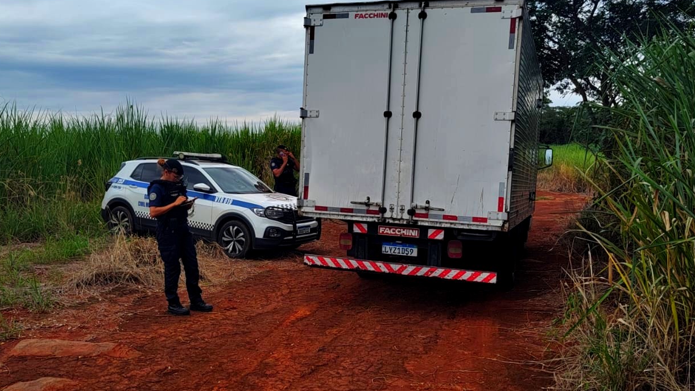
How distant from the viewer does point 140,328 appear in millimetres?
6308

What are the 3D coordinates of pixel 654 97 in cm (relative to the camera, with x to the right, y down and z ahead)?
(223, -71, 457)

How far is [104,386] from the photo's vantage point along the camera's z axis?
465cm

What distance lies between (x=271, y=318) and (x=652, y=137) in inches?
166

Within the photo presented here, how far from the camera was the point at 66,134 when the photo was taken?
14811mm

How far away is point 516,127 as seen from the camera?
692cm

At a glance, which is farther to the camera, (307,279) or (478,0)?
(307,279)

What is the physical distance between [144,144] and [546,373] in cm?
1283

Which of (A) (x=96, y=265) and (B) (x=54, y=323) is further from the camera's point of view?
(A) (x=96, y=265)

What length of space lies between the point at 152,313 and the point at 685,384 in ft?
17.4

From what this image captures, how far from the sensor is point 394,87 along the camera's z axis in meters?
7.25

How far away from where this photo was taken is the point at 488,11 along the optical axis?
685 centimetres

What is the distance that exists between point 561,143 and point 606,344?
3194 cm

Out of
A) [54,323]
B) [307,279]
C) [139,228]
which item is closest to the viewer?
[54,323]

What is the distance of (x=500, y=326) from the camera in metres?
6.72

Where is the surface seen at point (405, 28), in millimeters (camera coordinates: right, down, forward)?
(666, -1911, 7199)

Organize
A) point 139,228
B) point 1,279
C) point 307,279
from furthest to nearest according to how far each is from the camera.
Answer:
point 139,228 → point 307,279 → point 1,279

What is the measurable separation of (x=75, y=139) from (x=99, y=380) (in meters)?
11.2

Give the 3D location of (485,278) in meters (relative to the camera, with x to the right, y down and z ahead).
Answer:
(1.55, 0.93, 7.04)

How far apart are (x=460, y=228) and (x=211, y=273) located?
4091 mm

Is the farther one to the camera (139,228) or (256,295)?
(139,228)

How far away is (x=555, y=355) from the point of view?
548 centimetres

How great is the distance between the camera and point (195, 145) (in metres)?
16.7
